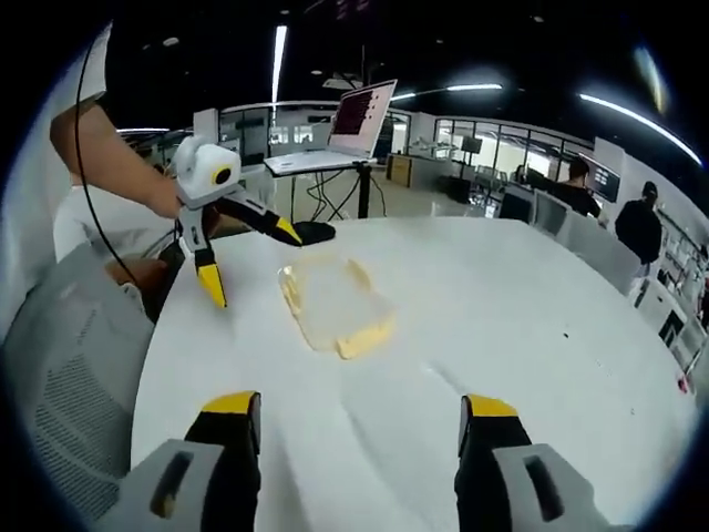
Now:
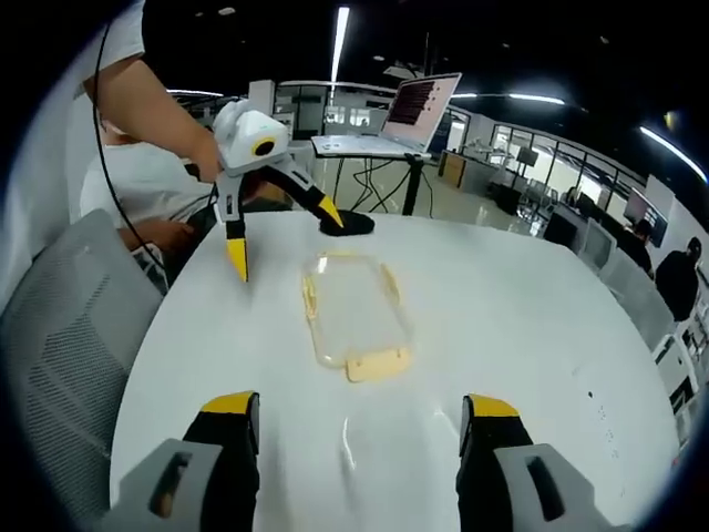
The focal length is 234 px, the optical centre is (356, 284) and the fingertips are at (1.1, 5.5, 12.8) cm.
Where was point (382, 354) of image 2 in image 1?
[365, 331]
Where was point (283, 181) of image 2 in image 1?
[238, 210]
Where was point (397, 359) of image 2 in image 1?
[379, 333]
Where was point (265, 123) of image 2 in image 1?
[220, 151]
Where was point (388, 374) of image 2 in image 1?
[375, 345]
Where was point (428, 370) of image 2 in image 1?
[410, 338]
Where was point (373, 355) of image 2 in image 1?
[358, 333]
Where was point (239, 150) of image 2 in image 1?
[200, 180]
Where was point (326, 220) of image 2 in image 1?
[285, 238]
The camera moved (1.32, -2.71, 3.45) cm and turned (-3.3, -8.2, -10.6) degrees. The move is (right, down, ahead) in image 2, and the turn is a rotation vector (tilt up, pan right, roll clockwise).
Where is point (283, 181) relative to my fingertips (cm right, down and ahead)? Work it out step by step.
In image 1: (238, 210)
Lens distortion: too large to triangulate
Estimated depth ≈ 27.6 cm
Right of the camera ≈ -9.7 cm
Down from the camera ≈ -13.6 cm
Offset = (right, down, depth) − fingertips = (-9.7, -13.6, 27.6) − (1.1, 5.5, 12.8) = (-10.8, -19.1, 14.8) cm
Between the fingers? no
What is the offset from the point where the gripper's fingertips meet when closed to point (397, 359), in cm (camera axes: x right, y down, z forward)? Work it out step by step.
In image 1: (379, 333)
Lens distortion: too large to triangulate
Estimated depth ≈ 21.9 cm
Right of the camera ≈ 4.0 cm
Down from the camera ≈ 7.4 cm
Offset = (right, down, depth) − fingertips = (4.0, 7.4, 21.9) − (1.1, 5.5, 12.8) = (2.9, 1.9, 9.1) cm
Between the fingers? no
